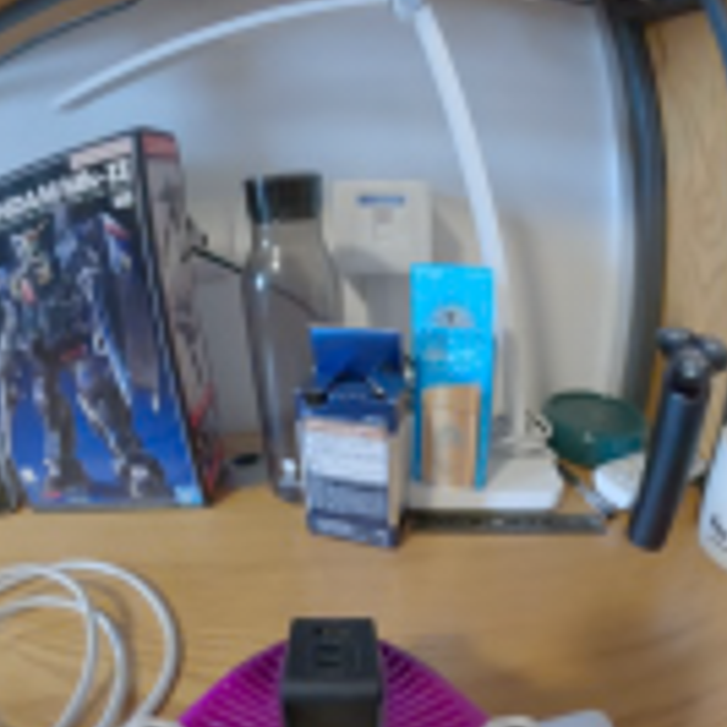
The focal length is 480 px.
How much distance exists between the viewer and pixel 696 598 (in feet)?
0.789

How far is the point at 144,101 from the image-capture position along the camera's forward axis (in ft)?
1.358

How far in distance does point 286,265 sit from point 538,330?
1.049 feet

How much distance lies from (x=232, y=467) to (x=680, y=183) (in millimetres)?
560

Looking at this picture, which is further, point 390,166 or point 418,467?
point 390,166

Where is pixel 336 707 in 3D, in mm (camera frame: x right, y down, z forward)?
(-5, 82, 94)

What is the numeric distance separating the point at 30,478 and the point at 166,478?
141 mm

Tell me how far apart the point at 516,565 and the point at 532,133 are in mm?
429

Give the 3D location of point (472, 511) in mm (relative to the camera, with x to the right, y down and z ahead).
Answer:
(85, 110, 348)

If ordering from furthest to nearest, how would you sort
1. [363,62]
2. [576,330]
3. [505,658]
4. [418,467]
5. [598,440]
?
[576,330] > [363,62] > [598,440] > [418,467] > [505,658]

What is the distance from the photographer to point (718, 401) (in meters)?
0.355

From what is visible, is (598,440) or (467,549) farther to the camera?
(598,440)

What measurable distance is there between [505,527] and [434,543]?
5.8cm

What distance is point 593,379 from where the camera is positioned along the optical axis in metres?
0.547

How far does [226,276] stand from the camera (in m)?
0.459

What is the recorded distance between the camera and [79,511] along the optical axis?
14.20 inches

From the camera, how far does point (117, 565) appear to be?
0.300 meters

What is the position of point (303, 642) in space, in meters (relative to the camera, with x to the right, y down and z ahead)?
(-0.016, 0.075, 0.114)

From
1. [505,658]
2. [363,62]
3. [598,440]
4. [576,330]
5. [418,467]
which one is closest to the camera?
[505,658]

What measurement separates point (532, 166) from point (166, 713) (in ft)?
1.859

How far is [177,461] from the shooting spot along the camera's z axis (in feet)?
1.151

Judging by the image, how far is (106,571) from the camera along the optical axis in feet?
0.929
